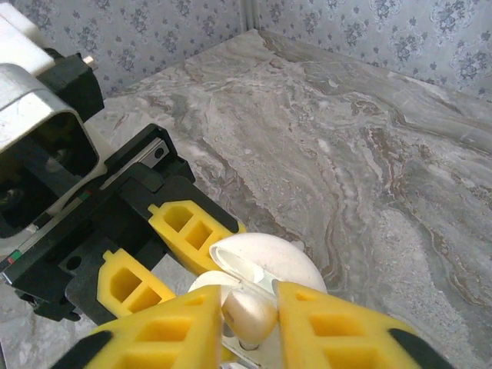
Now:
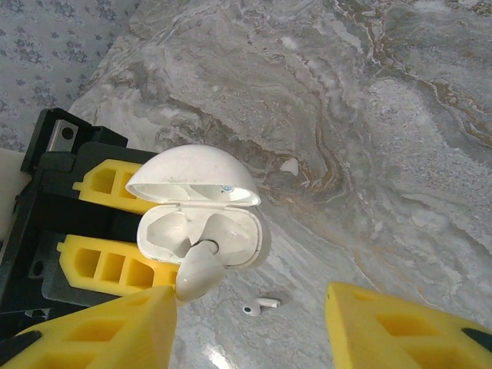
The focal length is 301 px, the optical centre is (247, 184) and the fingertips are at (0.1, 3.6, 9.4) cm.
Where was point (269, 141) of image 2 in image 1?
[283, 217]
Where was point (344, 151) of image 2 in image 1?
[348, 254]
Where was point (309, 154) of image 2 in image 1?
[316, 244]
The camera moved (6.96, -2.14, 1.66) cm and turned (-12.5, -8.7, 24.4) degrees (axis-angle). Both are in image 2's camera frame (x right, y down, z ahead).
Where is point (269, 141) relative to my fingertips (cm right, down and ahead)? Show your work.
Same point in image 1: (283, 217)
Lens distortion: small
Without the rotation = (283, 217) rotated by (12.5, 8.7, -24.4) degrees = (327, 124)
Shift in x = 327 - 269 = 58 px
Pixels from centre = 327 - 247 = 80 px
Depth = (focal length * move right - pixels from centre * move ahead) / shift = (301 * 6.96 - 80 * 1.66) / 58 = (2094.96 - 132.8) / 58 = 1962.16 / 58 = 33.8 cm
Right of the camera = (x - centre x) * depth / focal length = (269 - 247) * 33.8 / 301 = 2.5 cm
Down from the camera = (y - centre y) * depth / focal length = (141 - 184) * 33.8 / 301 = -4.8 cm
Offset = (right, down, depth) - fingertips = (2.5, -4.8, 33.8) - (0.1, 3.6, 9.4) = (2.4, -8.4, 24.4) cm
Between the fingers? no
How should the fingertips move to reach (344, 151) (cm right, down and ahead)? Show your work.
Same point in image 1: (348, 254)
Lens distortion: small
Without the rotation = (348, 254) rotated by (12.5, 8.7, -24.4) degrees = (407, 131)
Shift in x = 407 - 344 = 63 px
Pixels from centre = 407 - 247 = 160 px
Depth = (focal length * move right - pixels from centre * move ahead) / shift = (301 * 6.96 - 160 * 1.66) / 63 = (2094.96 - 265.6) / 63 = 1829.36 / 63 = 29.0 cm
Right of the camera = (x - centre x) * depth / focal length = (344 - 247) * 29.0 / 301 = 9.3 cm
Down from the camera = (y - centre y) * depth / focal length = (151 - 184) * 29.0 / 301 = -3.2 cm
Offset = (right, down, depth) - fingertips = (9.3, -3.2, 29.0) - (0.1, 3.6, 9.4) = (9.2, -6.8, 19.6) cm
Between the fingers? no
